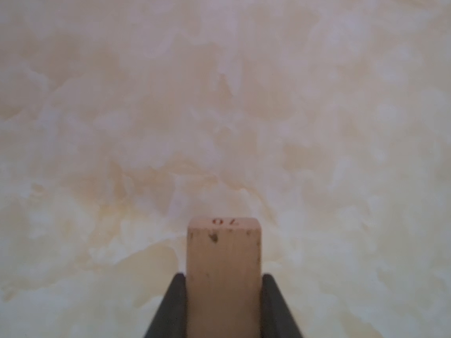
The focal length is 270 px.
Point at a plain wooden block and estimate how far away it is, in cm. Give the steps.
Location: (222, 240)
Edges: (187, 296), (260, 296)
Size in pixels = 260 − 187 = 73 px
Actual size ≈ 2.2 cm
Depth = focal length × actual size ÷ size in pixels = 270 × 2.2 ÷ 73 = 8.1 cm
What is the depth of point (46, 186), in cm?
14.9
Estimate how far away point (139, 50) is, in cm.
16.0
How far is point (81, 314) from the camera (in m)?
0.14
